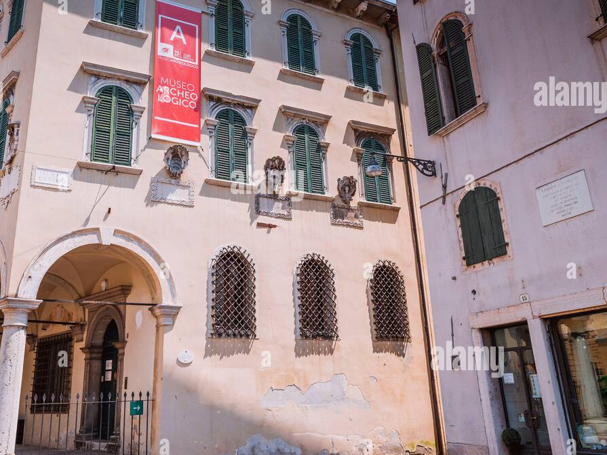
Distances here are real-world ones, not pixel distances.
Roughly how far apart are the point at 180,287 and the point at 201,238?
120 centimetres

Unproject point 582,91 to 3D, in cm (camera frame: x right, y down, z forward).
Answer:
(397, -195, 860)

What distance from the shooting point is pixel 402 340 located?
47.5 feet

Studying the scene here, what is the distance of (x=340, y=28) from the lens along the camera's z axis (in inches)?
646

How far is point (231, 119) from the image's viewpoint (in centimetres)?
1358

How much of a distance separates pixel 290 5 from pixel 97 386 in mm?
10846

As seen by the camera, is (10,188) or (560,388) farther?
(10,188)

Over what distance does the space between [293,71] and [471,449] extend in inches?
379

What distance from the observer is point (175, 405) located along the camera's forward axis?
36.7 feet

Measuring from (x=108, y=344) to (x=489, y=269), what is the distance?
8.85 metres

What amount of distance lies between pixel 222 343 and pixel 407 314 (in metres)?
5.09

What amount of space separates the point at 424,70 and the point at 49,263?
8.03 m

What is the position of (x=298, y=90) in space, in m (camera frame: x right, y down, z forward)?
(-0.13, -3.50, 14.95)

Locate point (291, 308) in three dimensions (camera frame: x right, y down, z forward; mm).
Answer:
(-264, 1812, 13154)

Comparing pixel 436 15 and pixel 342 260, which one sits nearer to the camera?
pixel 436 15

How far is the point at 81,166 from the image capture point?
11.3 metres

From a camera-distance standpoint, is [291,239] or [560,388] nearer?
[560,388]

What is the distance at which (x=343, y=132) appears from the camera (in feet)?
50.4

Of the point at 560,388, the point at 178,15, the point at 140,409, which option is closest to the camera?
the point at 560,388

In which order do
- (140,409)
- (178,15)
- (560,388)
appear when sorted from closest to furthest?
(560,388), (140,409), (178,15)

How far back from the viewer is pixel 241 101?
13.8 m

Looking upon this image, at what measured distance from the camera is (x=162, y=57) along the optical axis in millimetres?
12966

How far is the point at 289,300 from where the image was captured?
1318 centimetres
